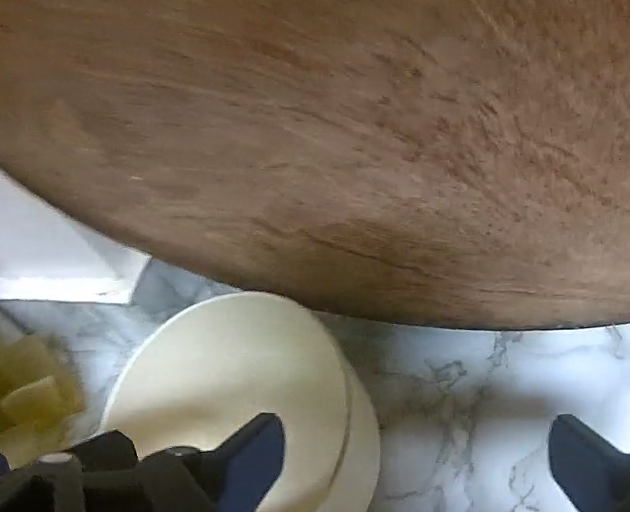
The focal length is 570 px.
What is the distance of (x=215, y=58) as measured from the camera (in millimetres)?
139

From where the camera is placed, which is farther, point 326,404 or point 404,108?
point 326,404

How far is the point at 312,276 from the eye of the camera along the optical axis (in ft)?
0.734

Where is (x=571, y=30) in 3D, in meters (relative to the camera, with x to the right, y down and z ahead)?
(0.055, -0.051, 0.111)

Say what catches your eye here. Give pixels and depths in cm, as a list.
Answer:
- marble counter (546, 383): 21.8 cm
- leaning wooden board (430, 34): 12.2 cm

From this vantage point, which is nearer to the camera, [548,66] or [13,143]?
[548,66]

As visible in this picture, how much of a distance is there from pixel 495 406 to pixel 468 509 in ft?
0.147

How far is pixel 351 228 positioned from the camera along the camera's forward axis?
0.192 meters

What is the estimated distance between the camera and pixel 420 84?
0.135 m

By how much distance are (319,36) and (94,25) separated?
2.36 inches

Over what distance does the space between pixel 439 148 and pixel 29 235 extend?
20.6 centimetres

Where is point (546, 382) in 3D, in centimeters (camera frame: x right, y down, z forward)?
(9.4, 5.2, 21.8)

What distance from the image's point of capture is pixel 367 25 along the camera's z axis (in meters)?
0.123

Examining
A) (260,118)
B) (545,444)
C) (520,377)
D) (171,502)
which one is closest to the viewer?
(171,502)

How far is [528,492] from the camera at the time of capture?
0.195m

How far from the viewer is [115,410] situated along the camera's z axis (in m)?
0.224

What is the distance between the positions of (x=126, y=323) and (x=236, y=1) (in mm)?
205

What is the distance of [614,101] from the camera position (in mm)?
124
